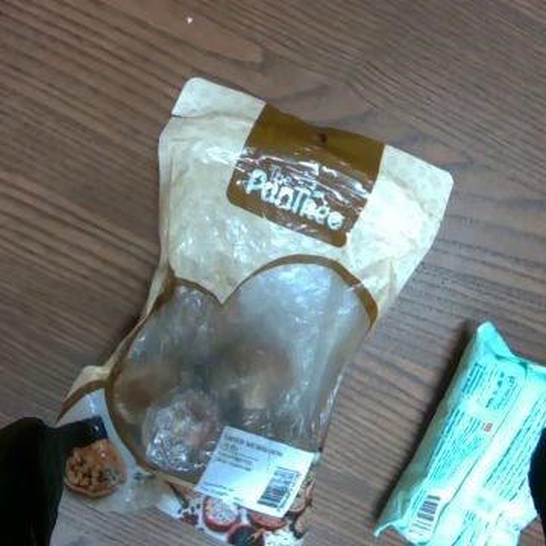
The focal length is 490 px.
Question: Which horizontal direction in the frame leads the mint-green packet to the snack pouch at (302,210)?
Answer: left

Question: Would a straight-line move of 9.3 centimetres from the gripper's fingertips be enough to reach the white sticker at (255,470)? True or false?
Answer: False.

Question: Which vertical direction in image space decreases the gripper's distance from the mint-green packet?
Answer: down

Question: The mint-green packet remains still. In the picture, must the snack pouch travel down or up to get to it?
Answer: down

